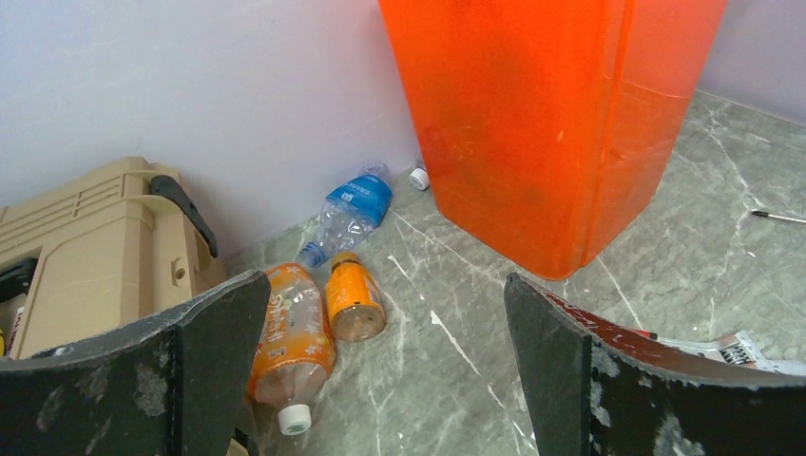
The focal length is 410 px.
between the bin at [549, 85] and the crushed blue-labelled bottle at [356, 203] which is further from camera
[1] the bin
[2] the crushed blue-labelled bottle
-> [2]
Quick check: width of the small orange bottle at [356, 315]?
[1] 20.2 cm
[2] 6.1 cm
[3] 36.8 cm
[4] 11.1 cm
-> [2]
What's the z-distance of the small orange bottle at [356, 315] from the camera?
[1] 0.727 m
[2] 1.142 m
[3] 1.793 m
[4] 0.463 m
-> [4]
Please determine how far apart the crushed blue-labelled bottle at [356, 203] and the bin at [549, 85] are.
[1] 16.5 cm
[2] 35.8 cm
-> [2]
